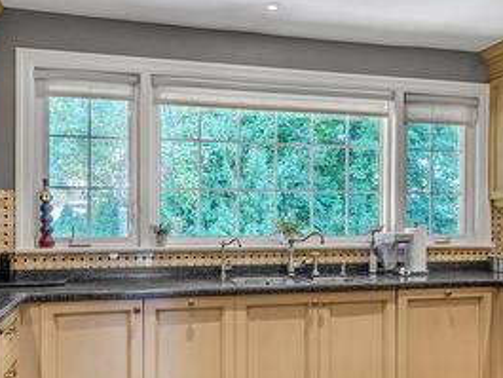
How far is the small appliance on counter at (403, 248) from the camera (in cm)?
380.1
